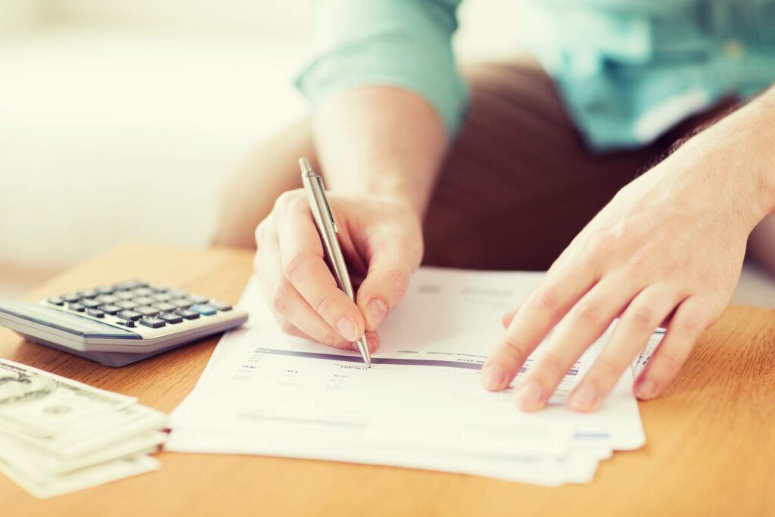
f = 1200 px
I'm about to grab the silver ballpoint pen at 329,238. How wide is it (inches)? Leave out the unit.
0.3
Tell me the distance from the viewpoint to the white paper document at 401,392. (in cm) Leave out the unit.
66.6
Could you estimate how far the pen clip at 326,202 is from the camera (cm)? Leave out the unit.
72.7
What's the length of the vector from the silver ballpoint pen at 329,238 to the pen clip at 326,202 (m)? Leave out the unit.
0.024
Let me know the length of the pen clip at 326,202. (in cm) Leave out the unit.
3.7
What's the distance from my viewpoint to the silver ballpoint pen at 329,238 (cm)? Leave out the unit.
71.8
